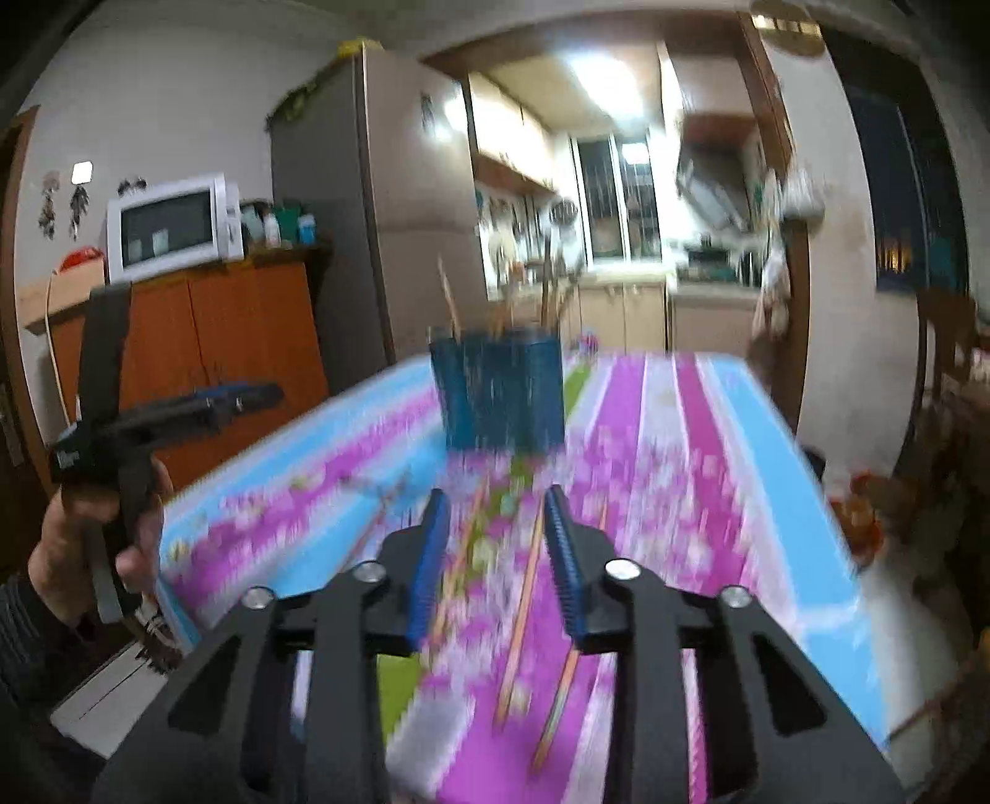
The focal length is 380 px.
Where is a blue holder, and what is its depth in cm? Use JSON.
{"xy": [500, 389], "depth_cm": 40.0}
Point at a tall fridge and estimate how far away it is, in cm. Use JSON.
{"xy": [372, 154], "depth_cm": 88.7}
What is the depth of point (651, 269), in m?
3.093
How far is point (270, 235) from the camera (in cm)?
86.6
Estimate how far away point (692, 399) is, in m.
0.517
